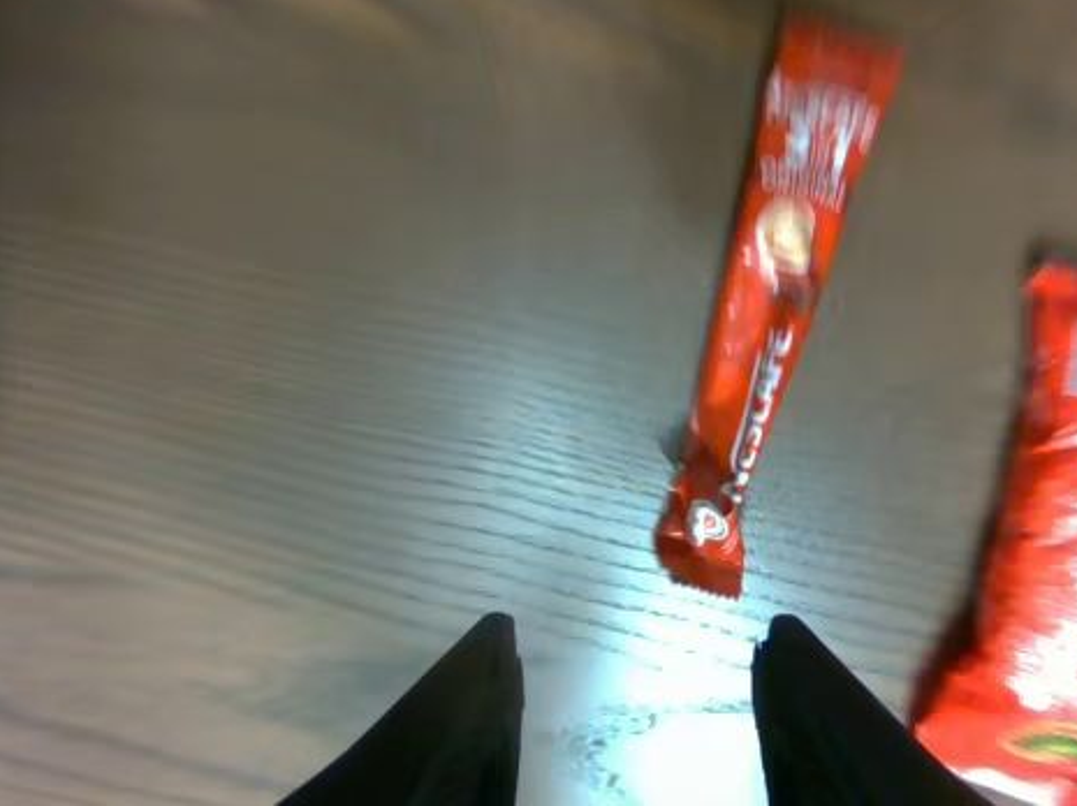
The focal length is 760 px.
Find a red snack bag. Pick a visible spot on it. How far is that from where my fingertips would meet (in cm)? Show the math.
Where the fingertips would meet: at (623, 656), depth: about 9.5 cm
Red snack bag: at (828, 89), depth: about 19.2 cm
Ahead = object depth - fingertip depth = 19.2 - 9.5 = 9.7 cm
Right of the fingertips: about 5.2 cm
Down from the fingertips: about -11.1 cm
Distance = sqrt(ahead^2 + right^2 + down^2) = sqrt(9.7^2 + 5.2^2 + (-11.1)^2) = 15.6 cm
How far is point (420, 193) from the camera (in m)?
0.211
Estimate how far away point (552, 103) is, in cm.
20.2
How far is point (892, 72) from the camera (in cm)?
19.4
